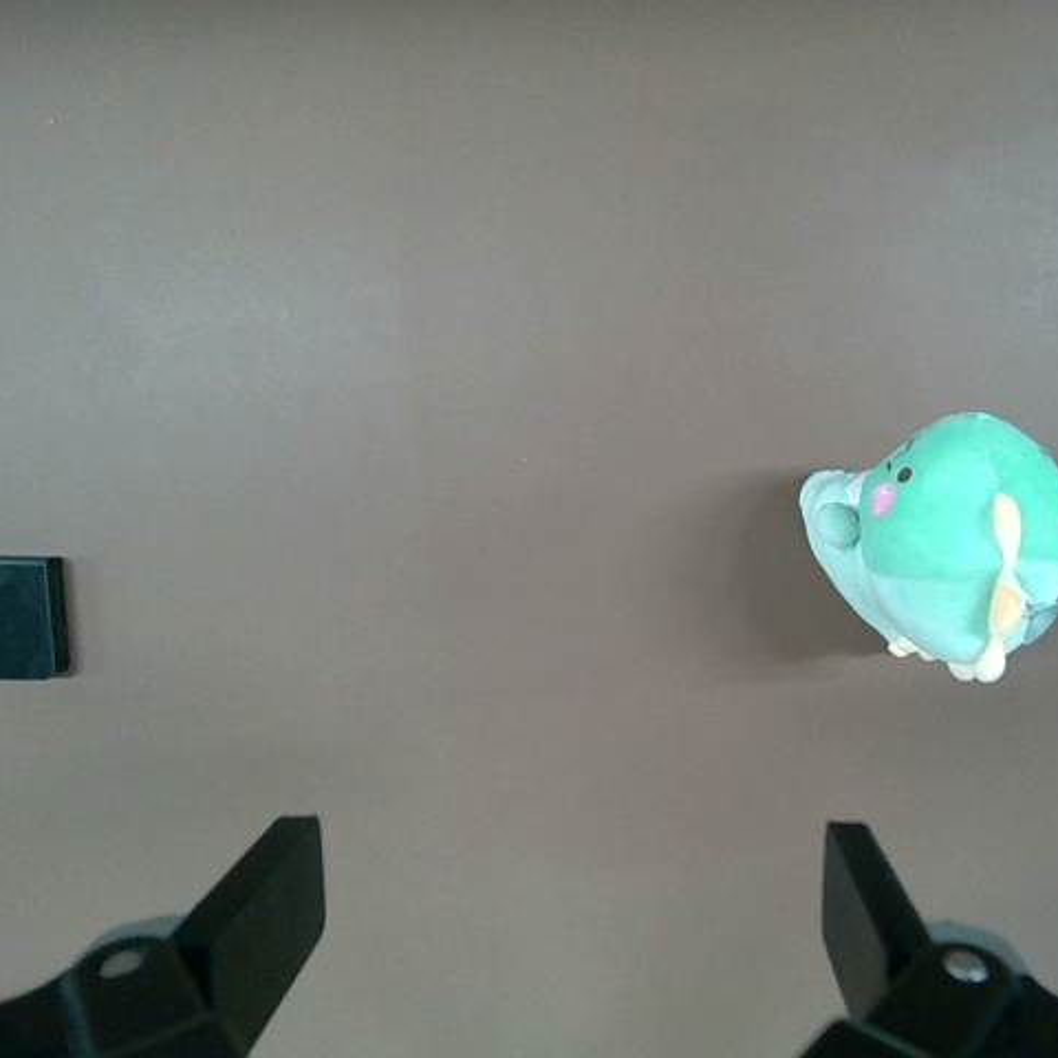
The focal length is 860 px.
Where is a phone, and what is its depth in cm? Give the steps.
Pixel: (5, 613)
Edge pixels: (4, 556), (4, 679)
Span in pixels = 679 - 556 = 123 px
Physical span: about 8.6 cm
Distance = focal length * physical span / span in pixels = 860 * 8.6 / 123 = 60.1 cm
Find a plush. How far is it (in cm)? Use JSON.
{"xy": [948, 543], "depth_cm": 40.1}
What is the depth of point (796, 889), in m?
0.610
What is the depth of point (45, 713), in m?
0.597
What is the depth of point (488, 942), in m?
0.617
